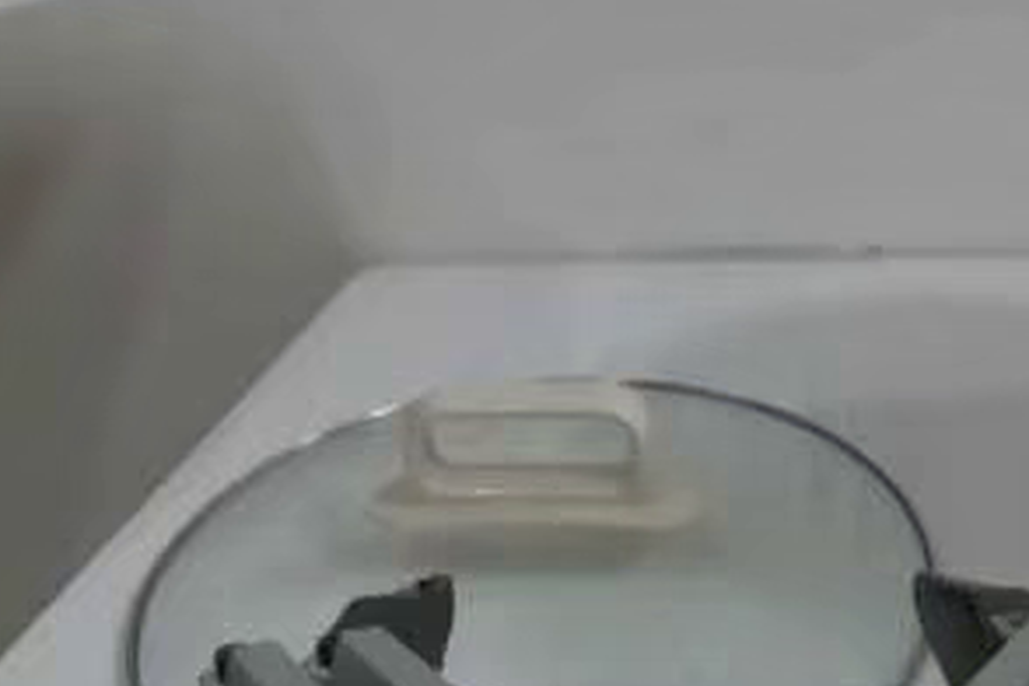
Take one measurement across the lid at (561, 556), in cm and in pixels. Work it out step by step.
Real size ≈ 28.4 cm
Opposite edges: (139, 607), (910, 514)
Apparent size = √((910 − 139)² + (607 − 514)²) = 777 px
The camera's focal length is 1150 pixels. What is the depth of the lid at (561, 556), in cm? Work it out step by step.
Distance from the camera = focal length × real size / apparent size = 1150 × 28.4 / 777 = 42.0 cm
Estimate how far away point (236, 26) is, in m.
0.678
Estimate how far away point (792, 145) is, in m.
0.678
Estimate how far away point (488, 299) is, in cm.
66.3
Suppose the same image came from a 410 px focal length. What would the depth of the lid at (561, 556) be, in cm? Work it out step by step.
Distance from the camera = focal length × real size / apparent size = 410 × 28.4 / 777 = 15.0 cm
